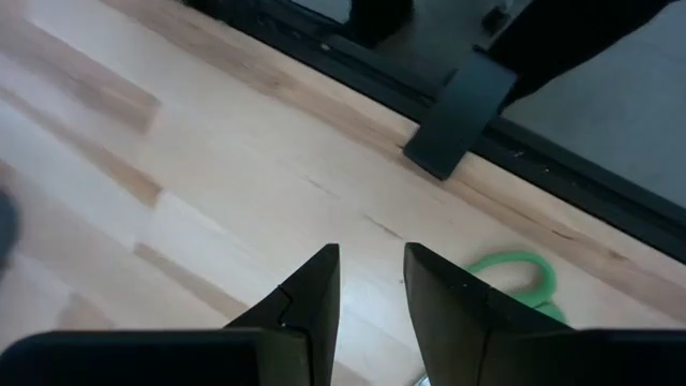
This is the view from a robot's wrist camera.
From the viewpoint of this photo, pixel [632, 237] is 6.3 in away.
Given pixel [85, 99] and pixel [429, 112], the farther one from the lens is pixel [85, 99].
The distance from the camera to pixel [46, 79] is 8.8 in.
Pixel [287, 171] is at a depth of 7.5 in.
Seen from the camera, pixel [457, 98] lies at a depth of 6.5 in.
